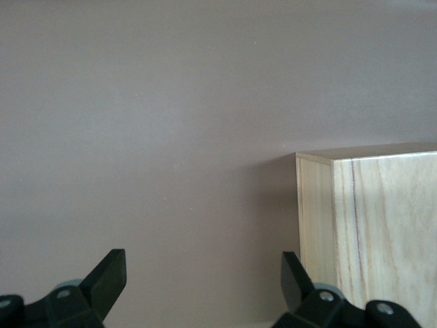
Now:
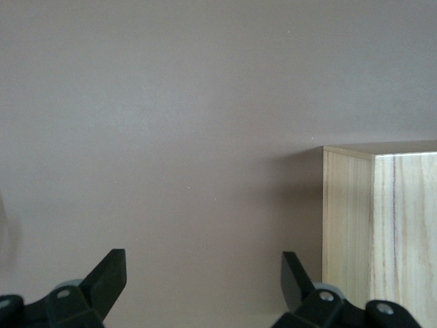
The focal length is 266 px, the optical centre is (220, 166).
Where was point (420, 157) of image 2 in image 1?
[377, 161]
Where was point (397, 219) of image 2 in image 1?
[359, 223]
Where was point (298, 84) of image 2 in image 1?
[268, 93]
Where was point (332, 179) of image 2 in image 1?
[305, 185]
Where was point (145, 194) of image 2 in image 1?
[122, 206]
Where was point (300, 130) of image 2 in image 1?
[271, 138]
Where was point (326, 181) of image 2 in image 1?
[299, 187]
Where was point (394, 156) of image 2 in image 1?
[352, 161]
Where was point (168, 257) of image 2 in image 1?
[146, 270]
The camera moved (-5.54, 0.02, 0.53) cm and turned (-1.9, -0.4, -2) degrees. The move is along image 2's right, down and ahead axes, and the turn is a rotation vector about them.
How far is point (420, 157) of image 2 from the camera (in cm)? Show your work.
Match in image 1: (377, 161)
Lens distortion: small
With the camera's turn undone = (377, 161) rotated by (1.9, 0.4, 2) degrees = (380, 158)
Disparity in x = 380 - 420 = -40 px
Pixels from centre = 380 - 220 = 160 px
Depth = (focal length * move right - pixels from centre * move ahead) / disparity = (266 * (-5.54) - 160 * 0.53) / (-40) = (-1473.64 - 84.8) / (-40) = -1558.44 / (-40) = 39.0 cm
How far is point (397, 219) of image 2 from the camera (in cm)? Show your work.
Match in image 1: (359, 223)
Lens distortion: small
With the camera's turn undone = (359, 223) rotated by (1.9, 0.4, 2) degrees = (358, 219)
Disparity in x = 358 - 397 = -39 px
Pixels from centre = 358 - 220 = 138 px
Depth = (focal length * move right - pixels from centre * move ahead) / disparity = (266 * (-5.54) - 138 * 0.53) / (-39) = (-1473.64 - 73.14) / (-39) = -1546.78 / (-39) = 39.7 cm
